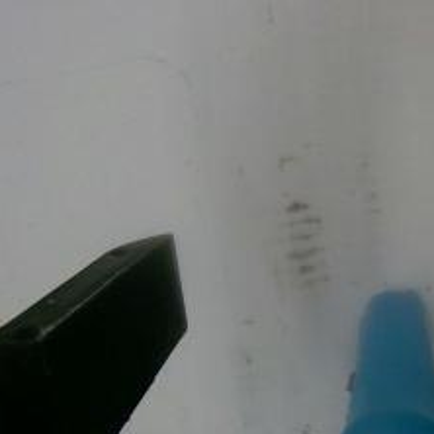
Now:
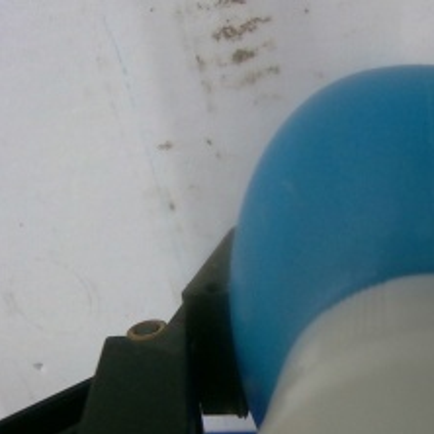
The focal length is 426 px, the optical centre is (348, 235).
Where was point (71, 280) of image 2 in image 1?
[170, 407]
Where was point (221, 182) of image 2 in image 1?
[285, 346]
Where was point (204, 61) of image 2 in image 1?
[279, 271]
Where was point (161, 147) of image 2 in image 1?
[246, 322]
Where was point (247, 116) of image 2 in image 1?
[305, 305]
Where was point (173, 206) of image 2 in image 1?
[250, 360]
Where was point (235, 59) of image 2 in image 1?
[300, 271]
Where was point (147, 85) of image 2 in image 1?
[241, 283]
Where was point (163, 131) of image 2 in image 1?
[248, 312]
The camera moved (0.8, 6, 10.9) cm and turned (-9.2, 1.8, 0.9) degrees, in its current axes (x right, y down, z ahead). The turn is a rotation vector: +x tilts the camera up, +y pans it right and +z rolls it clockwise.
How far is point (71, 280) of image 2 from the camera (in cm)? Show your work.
Same point in image 1: (170, 407)
Lens distortion: small
With the camera's turn undone = (170, 407) rotated by (9.2, -1.8, -0.9) degrees = (166, 336)
Disparity in x = 166 − 71 = 95 px
Pixels from centre = 166 − 348 = -182 px
Depth = (focal length × move right − pixels from centre × move ahead) ÷ disparity = (426 × 0.8 − (-182) × 10.9) ÷ 95 = (340.8 − (-1983.8)) ÷ 95 = 2324.6 ÷ 95 = 24.5 cm
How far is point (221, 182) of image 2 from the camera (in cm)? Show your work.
Same point in image 1: (285, 346)
Lens distortion: small
With the camera's turn undone = (285, 346) rotated by (9.2, -1.8, -0.9) degrees = (274, 277)
Disparity in y = 277 − 182 = 95 px
Pixels from centre = 277 − 235 = 42 px
Depth = (focal length × move down − pixels from centre × move ahead) ÷ disparity = (426 × 6 − 42 × 10.9) ÷ 95 = (2556 − 457.8) ÷ 95 = 2098.2 ÷ 95 = 22.1 cm
